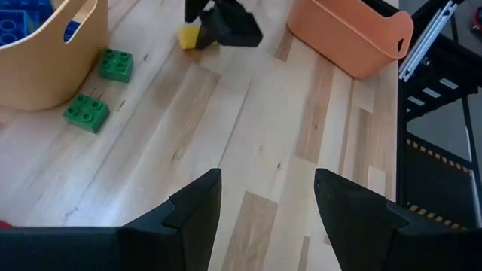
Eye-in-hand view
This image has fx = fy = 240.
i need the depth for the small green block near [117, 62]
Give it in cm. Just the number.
29.4
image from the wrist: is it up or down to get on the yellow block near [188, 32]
up
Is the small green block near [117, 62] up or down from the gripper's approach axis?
up
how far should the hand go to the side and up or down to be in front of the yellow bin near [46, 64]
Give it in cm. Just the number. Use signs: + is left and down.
+18.4, -4.4
